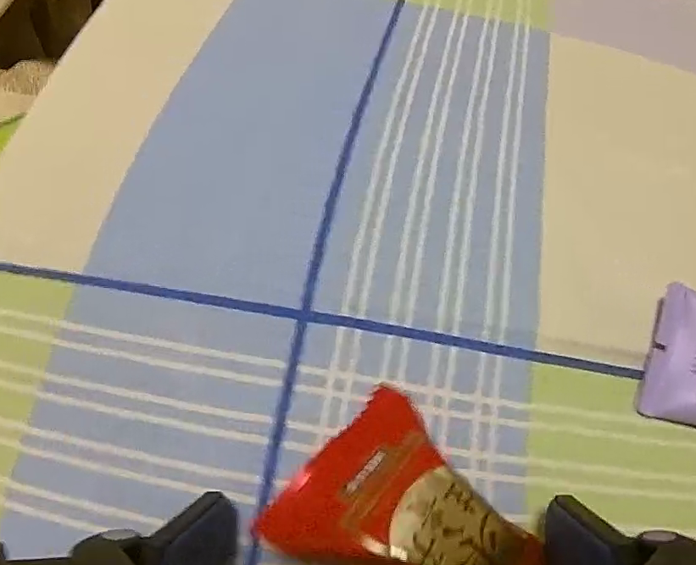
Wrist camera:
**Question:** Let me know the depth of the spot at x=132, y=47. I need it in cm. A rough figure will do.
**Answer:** 26 centimeters

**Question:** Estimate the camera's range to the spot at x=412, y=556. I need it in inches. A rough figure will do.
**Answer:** 5 inches

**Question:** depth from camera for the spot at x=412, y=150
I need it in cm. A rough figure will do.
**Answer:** 23 centimeters

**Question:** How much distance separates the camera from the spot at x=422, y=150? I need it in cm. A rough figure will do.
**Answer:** 23 centimeters

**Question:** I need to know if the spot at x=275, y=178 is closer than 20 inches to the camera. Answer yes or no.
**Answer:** yes

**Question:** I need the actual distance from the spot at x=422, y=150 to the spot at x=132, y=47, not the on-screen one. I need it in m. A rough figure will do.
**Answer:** 0.14 meters

